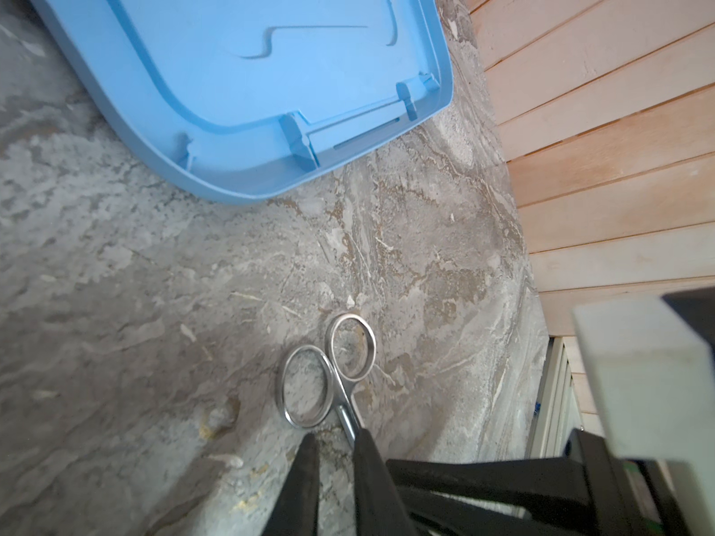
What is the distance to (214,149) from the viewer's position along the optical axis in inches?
4.10

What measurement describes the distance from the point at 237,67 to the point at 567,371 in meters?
0.599

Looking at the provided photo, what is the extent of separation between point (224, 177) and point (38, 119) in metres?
0.048

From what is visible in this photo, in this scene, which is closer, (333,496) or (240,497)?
(240,497)

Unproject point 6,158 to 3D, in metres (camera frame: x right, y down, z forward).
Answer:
(-0.085, -0.025, 0.067)

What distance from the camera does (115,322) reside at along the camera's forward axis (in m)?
0.078

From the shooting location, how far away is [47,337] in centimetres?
6.8

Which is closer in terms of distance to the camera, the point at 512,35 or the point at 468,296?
the point at 468,296

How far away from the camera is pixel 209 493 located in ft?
0.297

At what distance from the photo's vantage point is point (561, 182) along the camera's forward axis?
1.427ft

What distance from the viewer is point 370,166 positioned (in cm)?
17.7

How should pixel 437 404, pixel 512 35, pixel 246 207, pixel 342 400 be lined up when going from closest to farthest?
pixel 246 207 < pixel 342 400 < pixel 437 404 < pixel 512 35

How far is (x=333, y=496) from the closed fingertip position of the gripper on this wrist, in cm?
5.2

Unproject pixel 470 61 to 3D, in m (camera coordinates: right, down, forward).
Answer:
(0.120, -0.208, 0.340)

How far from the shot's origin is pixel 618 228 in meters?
0.423

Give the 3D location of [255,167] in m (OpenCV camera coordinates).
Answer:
(-0.041, -0.037, 0.116)

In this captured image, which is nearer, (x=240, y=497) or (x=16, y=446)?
(x=16, y=446)

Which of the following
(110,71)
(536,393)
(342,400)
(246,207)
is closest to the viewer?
(110,71)

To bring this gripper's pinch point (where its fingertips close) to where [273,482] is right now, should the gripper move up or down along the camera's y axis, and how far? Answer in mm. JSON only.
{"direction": "down", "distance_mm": 21}

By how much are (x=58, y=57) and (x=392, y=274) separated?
155mm

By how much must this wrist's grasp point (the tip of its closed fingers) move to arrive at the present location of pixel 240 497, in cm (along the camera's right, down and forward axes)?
(-3.2, 2.0, 0.5)

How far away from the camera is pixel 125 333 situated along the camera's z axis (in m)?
0.080

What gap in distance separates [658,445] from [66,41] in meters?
0.168

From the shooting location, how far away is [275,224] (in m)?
0.122

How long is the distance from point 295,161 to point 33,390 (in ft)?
0.352

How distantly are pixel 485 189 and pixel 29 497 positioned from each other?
1.173 feet

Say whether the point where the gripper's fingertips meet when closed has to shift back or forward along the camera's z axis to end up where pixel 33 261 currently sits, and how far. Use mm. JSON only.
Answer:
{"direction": "back", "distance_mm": 25}
